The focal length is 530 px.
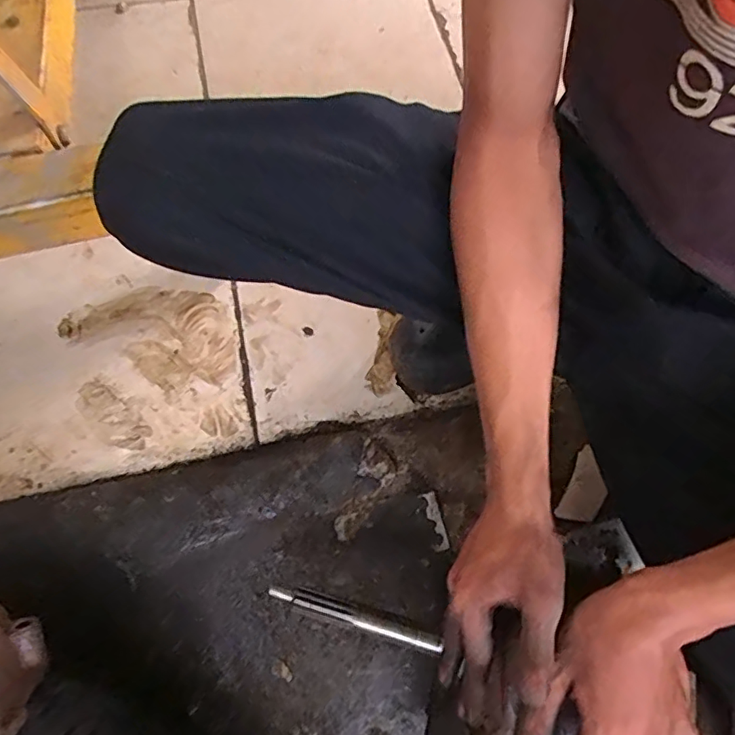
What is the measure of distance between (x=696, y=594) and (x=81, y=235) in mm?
647

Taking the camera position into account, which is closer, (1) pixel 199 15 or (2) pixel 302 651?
(2) pixel 302 651

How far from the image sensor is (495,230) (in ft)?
1.144

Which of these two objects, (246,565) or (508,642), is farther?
(246,565)

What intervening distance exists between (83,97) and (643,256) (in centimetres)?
68.9

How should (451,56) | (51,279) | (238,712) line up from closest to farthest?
1. (238,712)
2. (51,279)
3. (451,56)

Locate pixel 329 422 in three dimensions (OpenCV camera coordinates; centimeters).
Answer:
(-4.6, 6.6, 64.0)

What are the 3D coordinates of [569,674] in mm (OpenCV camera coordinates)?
(122, 187, 321)

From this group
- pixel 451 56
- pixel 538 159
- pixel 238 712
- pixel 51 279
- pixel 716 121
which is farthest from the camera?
pixel 451 56

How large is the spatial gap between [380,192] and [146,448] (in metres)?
0.410

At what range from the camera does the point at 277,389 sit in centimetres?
65.3

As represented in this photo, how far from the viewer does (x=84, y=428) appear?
627 millimetres

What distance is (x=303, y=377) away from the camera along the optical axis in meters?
0.662

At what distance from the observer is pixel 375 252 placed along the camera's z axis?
445 mm

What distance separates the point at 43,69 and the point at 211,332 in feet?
1.174

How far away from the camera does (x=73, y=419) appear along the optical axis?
2.070 ft

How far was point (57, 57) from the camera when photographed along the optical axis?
25.70 inches

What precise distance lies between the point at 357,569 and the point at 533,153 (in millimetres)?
438

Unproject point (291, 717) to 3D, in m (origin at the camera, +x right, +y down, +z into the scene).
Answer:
(-0.075, 0.343, 0.517)

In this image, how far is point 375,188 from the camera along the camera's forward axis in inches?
16.65

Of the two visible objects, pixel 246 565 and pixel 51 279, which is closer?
pixel 246 565

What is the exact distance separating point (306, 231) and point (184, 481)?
0.331m

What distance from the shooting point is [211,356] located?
0.670 metres
